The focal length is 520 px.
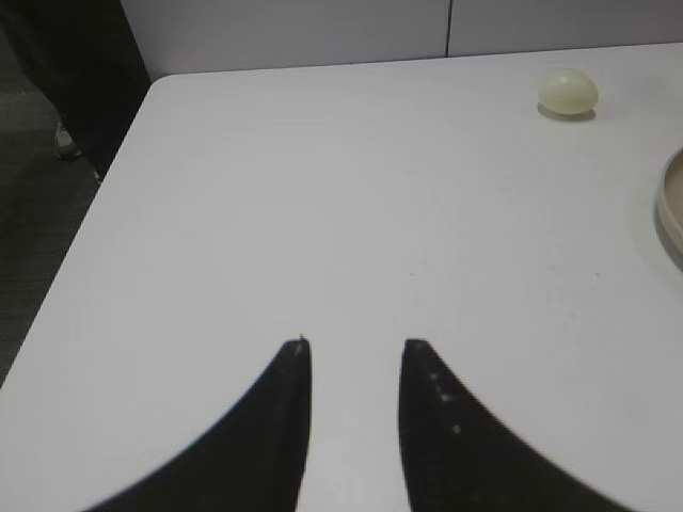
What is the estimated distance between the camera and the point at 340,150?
53.1 centimetres

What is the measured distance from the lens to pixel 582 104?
523 millimetres

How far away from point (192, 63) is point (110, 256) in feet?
1.055

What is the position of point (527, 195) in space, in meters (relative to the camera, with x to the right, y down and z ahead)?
(0.164, -0.038, 0.465)

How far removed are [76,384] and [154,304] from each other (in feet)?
0.253

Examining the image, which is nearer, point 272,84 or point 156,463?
point 156,463

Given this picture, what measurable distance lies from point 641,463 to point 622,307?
11.0cm

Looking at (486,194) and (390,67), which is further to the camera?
(390,67)

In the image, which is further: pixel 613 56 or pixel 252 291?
pixel 613 56

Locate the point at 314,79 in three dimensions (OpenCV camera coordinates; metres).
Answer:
(-0.033, -0.195, 0.644)

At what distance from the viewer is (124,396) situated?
0.366 metres

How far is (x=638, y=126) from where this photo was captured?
0.525 meters

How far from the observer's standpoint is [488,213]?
45.2cm

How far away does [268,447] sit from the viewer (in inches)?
2.96

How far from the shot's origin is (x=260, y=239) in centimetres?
45.6

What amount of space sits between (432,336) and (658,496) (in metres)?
0.156

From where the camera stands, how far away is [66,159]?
1.853 metres

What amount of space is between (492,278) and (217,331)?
8.38 inches

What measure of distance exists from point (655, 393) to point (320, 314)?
22.6 cm

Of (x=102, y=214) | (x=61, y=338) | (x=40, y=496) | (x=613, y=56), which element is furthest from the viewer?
(x=613, y=56)

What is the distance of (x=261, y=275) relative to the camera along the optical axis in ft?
1.404

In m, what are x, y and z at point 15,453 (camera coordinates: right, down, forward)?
(-0.213, 0.141, 0.346)

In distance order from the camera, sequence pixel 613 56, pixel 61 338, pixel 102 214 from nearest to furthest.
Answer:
pixel 61 338 < pixel 102 214 < pixel 613 56
